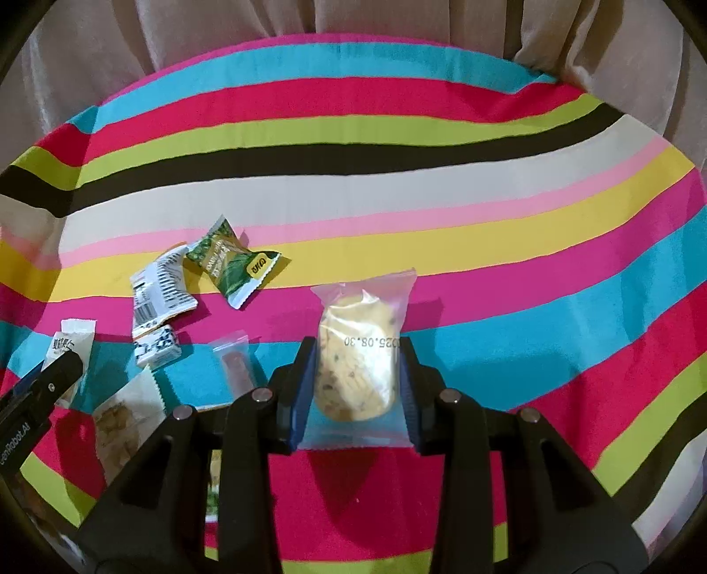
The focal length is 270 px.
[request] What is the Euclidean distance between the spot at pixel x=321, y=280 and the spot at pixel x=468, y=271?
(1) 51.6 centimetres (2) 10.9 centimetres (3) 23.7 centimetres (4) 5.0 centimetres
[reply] (2)
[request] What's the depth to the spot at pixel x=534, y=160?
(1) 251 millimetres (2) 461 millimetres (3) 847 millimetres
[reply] (1)
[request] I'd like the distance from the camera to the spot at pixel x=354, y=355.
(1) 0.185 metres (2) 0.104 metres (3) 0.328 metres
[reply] (2)
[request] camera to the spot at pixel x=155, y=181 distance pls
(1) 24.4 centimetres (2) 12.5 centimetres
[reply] (1)
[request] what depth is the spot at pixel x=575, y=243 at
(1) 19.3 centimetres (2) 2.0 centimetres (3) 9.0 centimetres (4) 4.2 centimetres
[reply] (1)
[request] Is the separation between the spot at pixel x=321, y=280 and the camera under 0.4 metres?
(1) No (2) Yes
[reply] (2)
